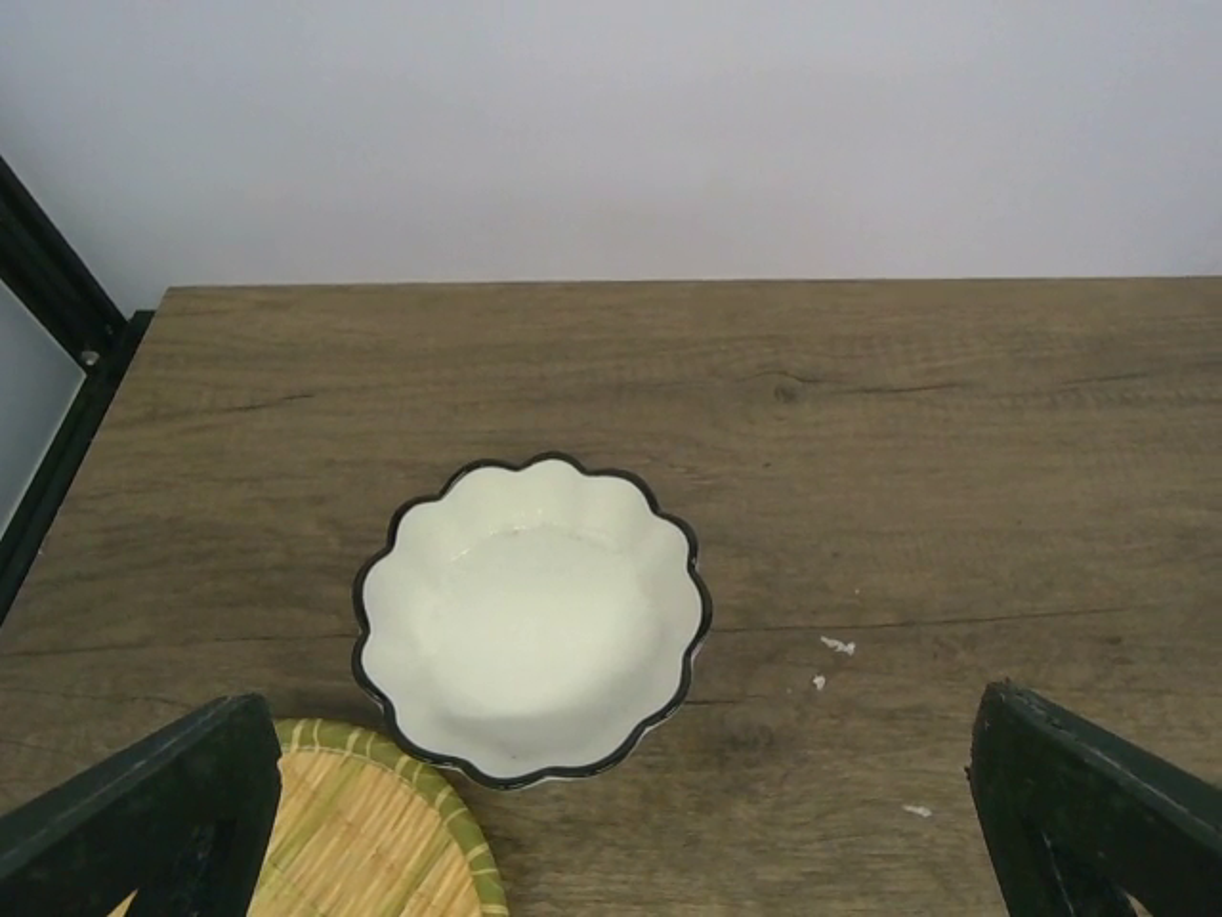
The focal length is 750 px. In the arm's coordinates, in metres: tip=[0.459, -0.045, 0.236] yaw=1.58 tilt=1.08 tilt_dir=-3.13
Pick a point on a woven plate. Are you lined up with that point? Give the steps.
Woven plate: pixel (384, 841)
Going straight down, the gripper lands: below the image
Gap right in the image ~ -0.089 m
Gap up in the image ~ 0.024 m
Image right, in the arm's axes = (cos(yaw), sin(yaw)) = (cos(1.58), sin(1.58)) = (-0.009, 1.000)
Image up, in the arm's axes = (-sin(yaw), cos(yaw)) = (-1.000, -0.009)
Move = gap right * image right + gap up * image up = -0.089 * (-0.009, 1.000) + 0.024 * (-1.000, -0.009) = (-0.023, -0.089) m
New position = tip + move = (0.459, -0.045) + (-0.023, -0.089) = (0.436, -0.134) m
Distance to move = sqrt((-0.023)**2 + (-0.089)**2) = 0.092 m
Lined up (within 0.02 m)? 0.092 >= 0.02, so no
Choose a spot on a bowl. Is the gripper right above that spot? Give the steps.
Bowl: pixel (531, 619)
Going straight down, the gripper lands: below the image
Gap right in the image ~ -0.040 m
Gap up in the image ~ 0.113 m
Image right, in the arm's axes = (cos(yaw), sin(yaw)) = (cos(1.58), sin(1.58)) = (-0.009, 1.000)
Image up, in the arm's axes = (-sin(yaw), cos(yaw)) = (-1.000, -0.009)
Move = gap right * image right + gap up * image up = -0.040 * (-0.009, 1.000) + 0.113 * (-1.000, -0.009) = (-0.113, -0.041) m
New position = tip + move = (0.459, -0.045) + (-0.113, -0.041) = (0.346, -0.086) m
Distance to move = sqrt((-0.113)**2 + (-0.041)**2) = 0.120 m
Lined up (within 0.02 m)? 0.120 >= 0.02, so no
